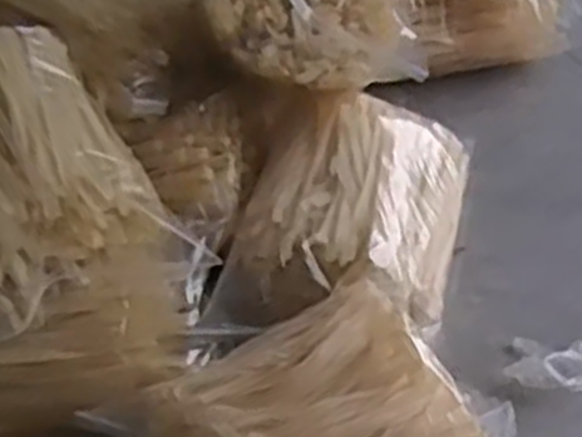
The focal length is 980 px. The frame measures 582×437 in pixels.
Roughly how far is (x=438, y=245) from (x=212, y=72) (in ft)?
1.621

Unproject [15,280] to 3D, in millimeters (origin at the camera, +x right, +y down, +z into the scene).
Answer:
(-365, 87, 1363)

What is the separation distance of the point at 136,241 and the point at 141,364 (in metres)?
0.180

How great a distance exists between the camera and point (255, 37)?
5.151 feet

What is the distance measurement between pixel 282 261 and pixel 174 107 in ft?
1.169

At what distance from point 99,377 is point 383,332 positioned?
439 millimetres

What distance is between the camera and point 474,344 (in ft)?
4.996

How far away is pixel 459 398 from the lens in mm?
1272

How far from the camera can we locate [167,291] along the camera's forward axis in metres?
1.455

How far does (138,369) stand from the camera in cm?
141.9

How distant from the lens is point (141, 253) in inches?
57.50

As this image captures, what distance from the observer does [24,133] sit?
1.383 meters

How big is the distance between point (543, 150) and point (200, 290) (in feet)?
2.399

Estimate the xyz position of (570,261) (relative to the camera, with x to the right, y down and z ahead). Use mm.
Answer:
(457, 69, 1559)

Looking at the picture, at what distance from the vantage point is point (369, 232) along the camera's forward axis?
1472 mm

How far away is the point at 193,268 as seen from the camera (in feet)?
4.777

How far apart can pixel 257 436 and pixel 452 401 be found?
25.8 centimetres

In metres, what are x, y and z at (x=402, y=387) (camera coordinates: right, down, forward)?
(0.145, 0.220, 1.251)
